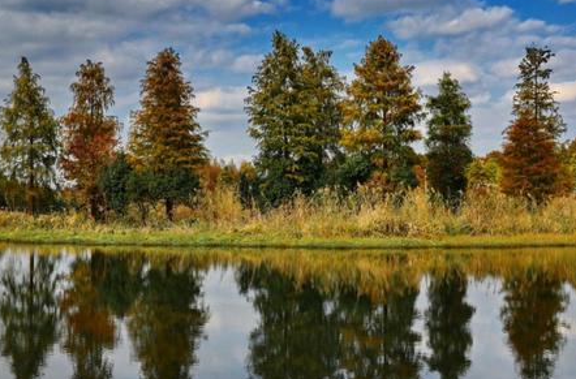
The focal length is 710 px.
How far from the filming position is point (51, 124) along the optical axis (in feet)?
131

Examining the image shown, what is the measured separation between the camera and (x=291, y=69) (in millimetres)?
36356

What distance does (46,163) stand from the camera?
40.1 m

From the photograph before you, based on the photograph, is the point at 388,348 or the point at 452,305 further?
the point at 452,305

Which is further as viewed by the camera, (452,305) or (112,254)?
(112,254)

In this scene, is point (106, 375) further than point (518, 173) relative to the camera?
No

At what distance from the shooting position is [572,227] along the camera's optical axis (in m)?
28.7

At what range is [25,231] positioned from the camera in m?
31.8

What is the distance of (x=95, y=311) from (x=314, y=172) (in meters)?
24.7

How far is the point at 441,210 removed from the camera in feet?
93.5

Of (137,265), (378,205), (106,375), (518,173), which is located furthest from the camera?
(518,173)

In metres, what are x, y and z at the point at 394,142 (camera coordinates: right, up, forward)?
(5.29, 2.35, 36.09)

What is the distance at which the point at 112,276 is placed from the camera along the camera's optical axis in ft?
58.5

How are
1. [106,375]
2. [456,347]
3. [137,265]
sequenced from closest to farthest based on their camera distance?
[106,375] → [456,347] → [137,265]

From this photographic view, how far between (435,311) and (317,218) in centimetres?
1514

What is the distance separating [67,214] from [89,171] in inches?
100

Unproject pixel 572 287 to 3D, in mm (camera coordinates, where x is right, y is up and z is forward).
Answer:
(6334, -2181, 16346)

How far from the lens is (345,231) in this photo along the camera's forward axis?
90.3 feet

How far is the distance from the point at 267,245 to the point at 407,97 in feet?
44.0

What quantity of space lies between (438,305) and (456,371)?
4.70 m

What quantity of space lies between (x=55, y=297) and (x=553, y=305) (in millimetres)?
9854

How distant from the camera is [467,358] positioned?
975 cm

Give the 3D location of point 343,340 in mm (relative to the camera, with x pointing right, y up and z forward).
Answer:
(812, -2229, 10578)
